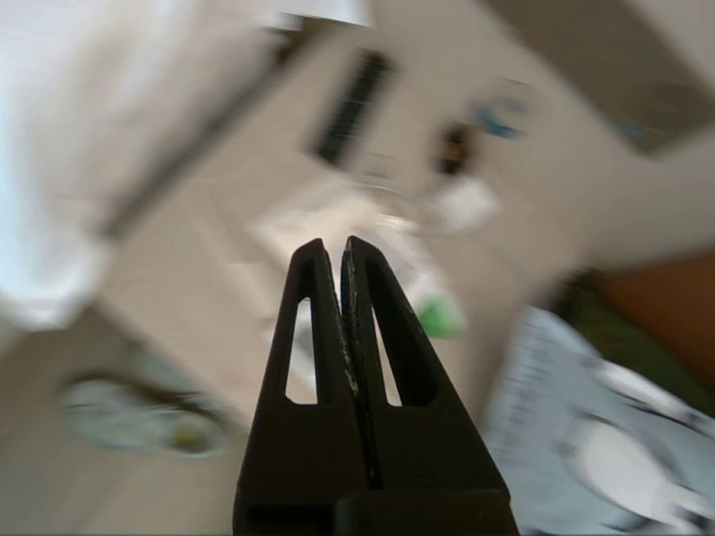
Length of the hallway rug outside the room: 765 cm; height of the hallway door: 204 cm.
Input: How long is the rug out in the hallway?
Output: The hallway rug is 765 cm long.
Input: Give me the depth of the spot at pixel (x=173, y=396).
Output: Approximately 90.7 centimeters.
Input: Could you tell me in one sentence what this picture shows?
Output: A blurry, tilted view past a black two-fingered gripper shows a light tabletop scattered with small items, with white fabric at the upper left and a pale blue patterned fabric item at the lower right.
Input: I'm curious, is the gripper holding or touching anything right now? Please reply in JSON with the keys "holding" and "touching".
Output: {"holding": null, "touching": null}
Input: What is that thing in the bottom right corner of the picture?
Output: It's a pale blue fabric item with a white and grey pattern on it, possibly a pillow.
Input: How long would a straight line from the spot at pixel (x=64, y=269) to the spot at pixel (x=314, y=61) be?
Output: approx 41.8 centimeters
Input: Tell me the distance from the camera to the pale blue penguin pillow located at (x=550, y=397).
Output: The camera is 52.9 centimeters from the pale blue penguin pillow located at (x=550, y=397).
